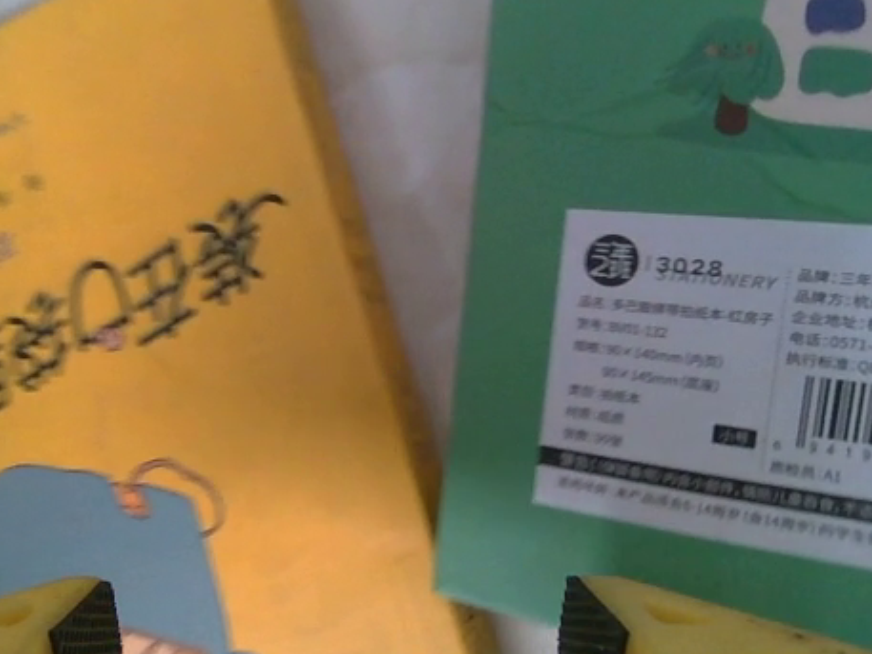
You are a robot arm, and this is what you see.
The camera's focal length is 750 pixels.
Say how the jaws should travel, in their own frame, to arrive at the green notepad at (680,248). Use meters. Reply in plain English.
0.045 metres to the right, 0.039 metres up and 0.026 metres forward, relative to the hand.
Say how the jaws should travel, in their own frame, to arrive at the book at (90,346). Use meters. Reply in plain English.
0.045 metres to the left, 0.011 metres up and 0.053 metres forward, relative to the hand.
